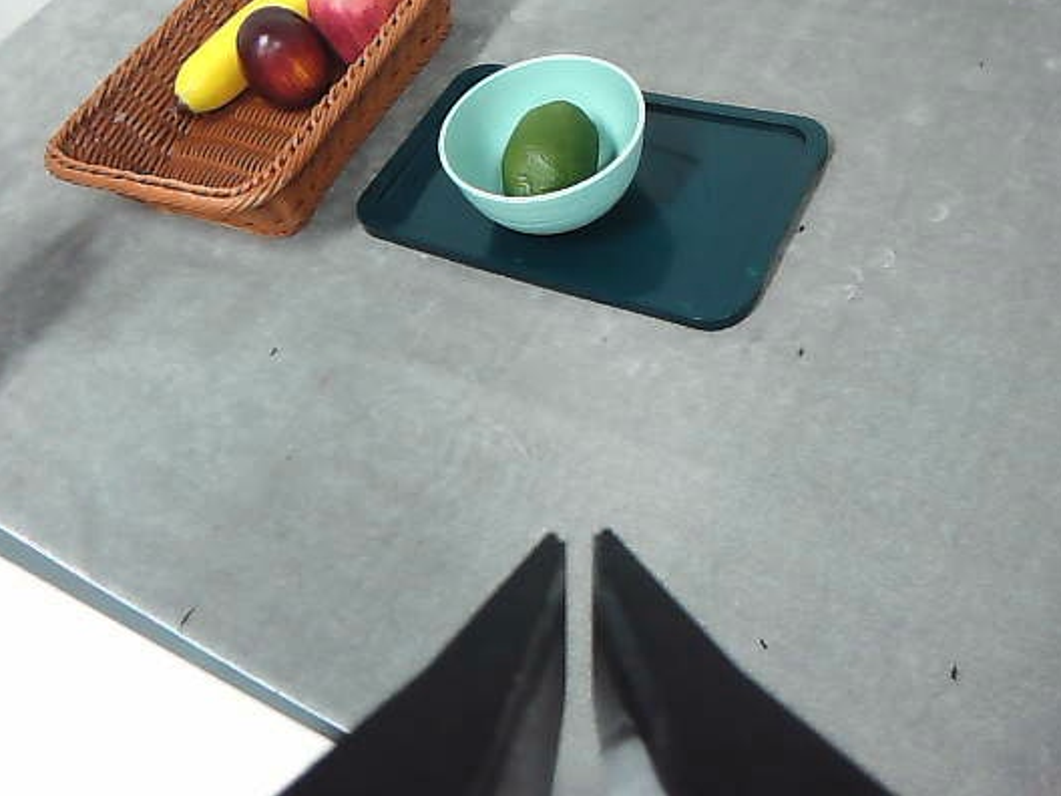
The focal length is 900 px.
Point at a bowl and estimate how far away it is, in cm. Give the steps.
Pixel: (475, 131)
Opposite edges: (439, 144), (642, 144)
Size in the image = 642 − 439 = 203 px
Real size ≈ 11.5 cm
Distance from the camera = focal length × real size / size in the image = 900 × 11.5 / 203 = 51.0 cm
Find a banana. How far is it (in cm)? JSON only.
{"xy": [207, 81], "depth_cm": 62.9}
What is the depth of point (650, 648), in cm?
8.8
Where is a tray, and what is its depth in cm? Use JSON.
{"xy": [686, 252], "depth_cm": 51.0}
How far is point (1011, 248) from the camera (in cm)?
47.5
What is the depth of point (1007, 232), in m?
0.481
